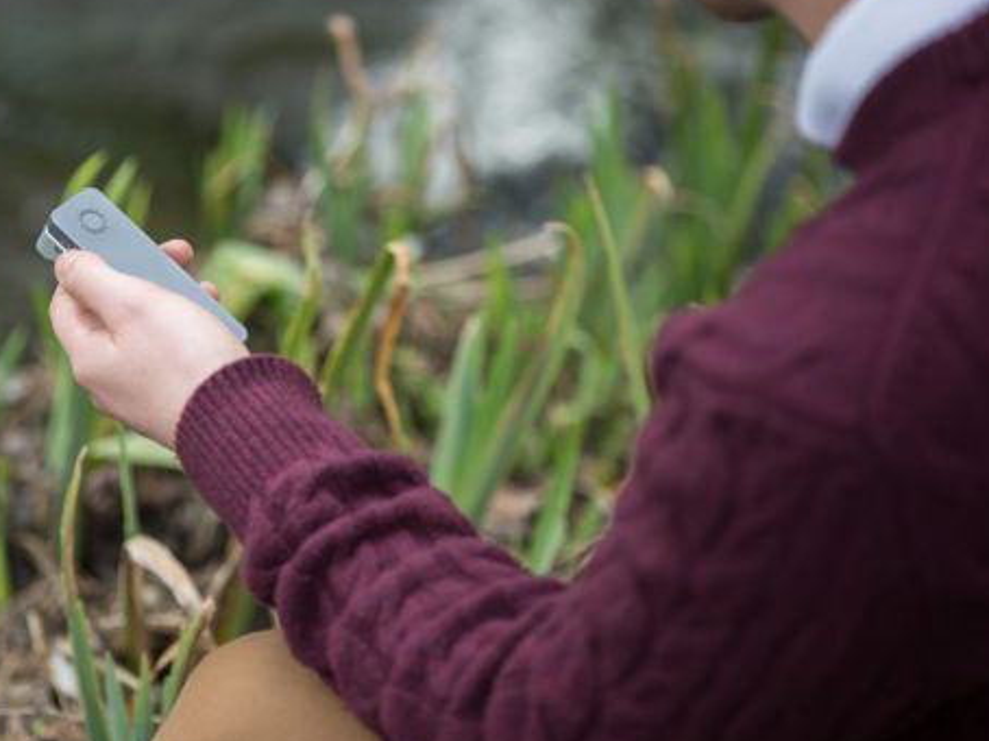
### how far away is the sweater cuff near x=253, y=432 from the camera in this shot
Approximately 105.6 cm.

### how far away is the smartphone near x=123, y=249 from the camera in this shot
Approximately 115.7 cm.

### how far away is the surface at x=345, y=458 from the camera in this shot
Approximately 104.1 cm.

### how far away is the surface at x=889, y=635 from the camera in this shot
Approximately 89.9 cm.

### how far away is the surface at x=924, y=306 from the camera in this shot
Approximately 87.8 cm.

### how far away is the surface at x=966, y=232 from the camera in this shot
Approximately 88.4 cm.

